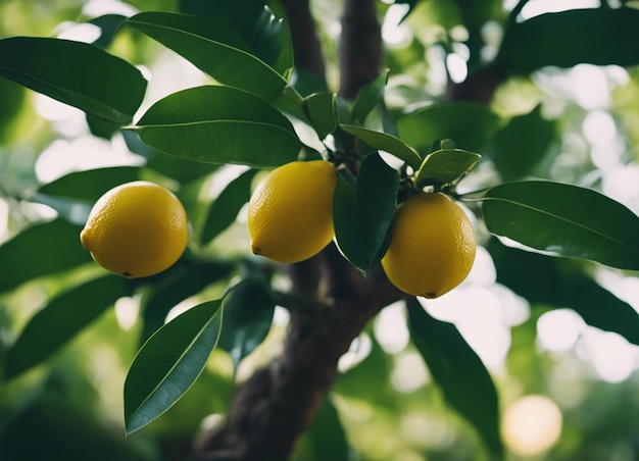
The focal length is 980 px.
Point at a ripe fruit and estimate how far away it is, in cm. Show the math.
Location: (136, 229)
Endpoints: (81, 241), (186, 219)
Size in pixels = sqrt((186 - 81)^2 + (241 - 219)^2) = 107 px
True size: about 7.1 cm
Depth = focal length * true size / size in pixels = 980 * 7.1 / 107 = 65.0 cm
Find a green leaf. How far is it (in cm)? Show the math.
Location: (219, 129)
Endpoints: (142, 118), (299, 141)
Size in pixels = sqrt((299 - 142)^2 + (141 - 118)^2) = 159 px
True size: about 10.3 cm
Depth = focal length * true size / size in pixels = 980 * 10.3 / 159 = 63.5 cm
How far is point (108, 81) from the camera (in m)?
0.646
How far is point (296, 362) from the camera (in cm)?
86.4
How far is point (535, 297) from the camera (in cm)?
81.4
